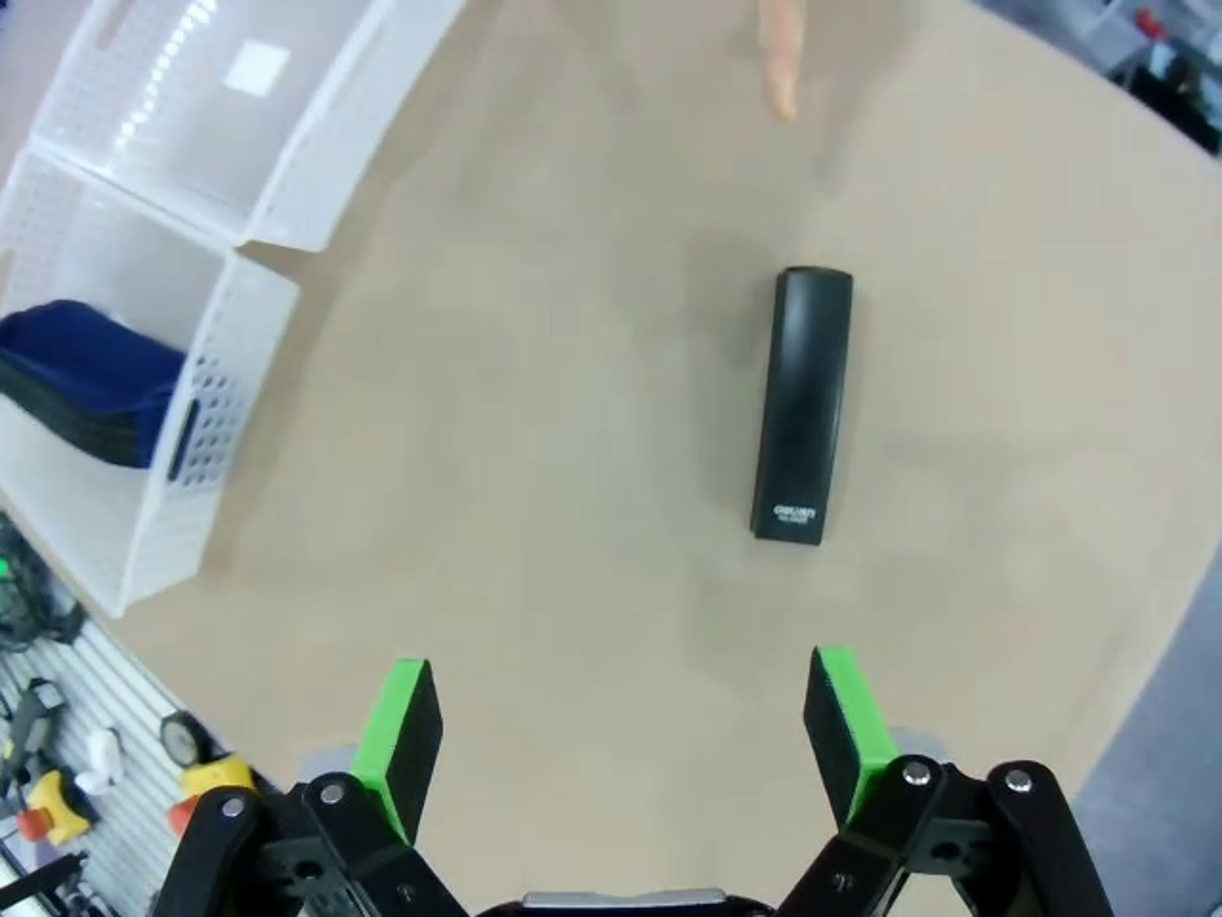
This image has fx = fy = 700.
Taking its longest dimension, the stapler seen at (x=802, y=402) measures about 11.0 centimeters.
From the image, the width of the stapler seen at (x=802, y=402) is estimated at 3.1 centimeters.
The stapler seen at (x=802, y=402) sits 26.2 centimeters from the camera.
